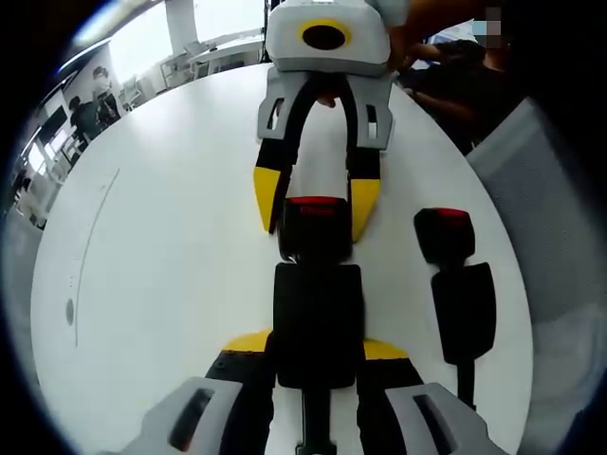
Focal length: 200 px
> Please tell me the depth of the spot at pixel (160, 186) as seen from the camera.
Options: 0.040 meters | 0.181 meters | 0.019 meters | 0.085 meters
0.181 meters
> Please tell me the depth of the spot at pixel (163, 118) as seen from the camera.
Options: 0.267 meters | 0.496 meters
0.267 meters
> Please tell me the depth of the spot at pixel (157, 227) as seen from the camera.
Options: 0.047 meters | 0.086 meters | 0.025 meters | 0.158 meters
0.158 meters
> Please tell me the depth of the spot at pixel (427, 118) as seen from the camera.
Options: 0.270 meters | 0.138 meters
0.270 meters
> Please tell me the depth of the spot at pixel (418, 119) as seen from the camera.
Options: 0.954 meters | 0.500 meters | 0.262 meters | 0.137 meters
0.262 meters
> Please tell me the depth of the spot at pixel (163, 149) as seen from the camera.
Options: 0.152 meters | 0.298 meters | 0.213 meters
0.213 meters
